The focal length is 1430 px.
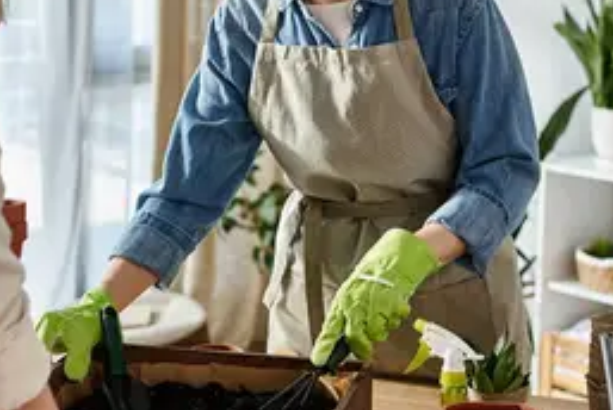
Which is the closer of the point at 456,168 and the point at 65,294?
the point at 456,168

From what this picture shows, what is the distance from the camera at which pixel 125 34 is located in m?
4.41

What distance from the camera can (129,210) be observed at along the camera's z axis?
177 inches

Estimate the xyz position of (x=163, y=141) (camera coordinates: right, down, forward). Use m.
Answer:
(-0.45, -0.20, 4.46)

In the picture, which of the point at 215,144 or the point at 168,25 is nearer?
the point at 215,144

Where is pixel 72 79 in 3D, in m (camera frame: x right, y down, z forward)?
(-0.69, -0.37, 4.19)

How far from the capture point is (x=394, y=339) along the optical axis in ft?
7.76

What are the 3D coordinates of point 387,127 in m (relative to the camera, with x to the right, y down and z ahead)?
(0.13, -0.13, 2.33)

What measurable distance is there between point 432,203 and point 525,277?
252cm

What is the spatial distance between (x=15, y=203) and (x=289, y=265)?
728 mm

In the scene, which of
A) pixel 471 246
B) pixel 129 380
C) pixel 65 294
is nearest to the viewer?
pixel 129 380

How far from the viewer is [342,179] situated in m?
2.42

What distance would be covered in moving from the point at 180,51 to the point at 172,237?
2307 millimetres

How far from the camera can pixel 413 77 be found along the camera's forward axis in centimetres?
231

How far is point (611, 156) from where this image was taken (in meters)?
4.13

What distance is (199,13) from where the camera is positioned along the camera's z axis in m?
4.50

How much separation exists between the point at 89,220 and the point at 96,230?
0.06 meters

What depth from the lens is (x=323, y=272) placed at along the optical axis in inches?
98.3

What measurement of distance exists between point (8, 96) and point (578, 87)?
176 cm

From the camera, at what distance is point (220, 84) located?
240cm

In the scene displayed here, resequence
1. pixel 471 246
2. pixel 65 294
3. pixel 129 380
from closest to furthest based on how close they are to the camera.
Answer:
1. pixel 129 380
2. pixel 471 246
3. pixel 65 294

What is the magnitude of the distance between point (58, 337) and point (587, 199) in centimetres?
279

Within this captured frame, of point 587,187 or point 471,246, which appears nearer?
point 471,246
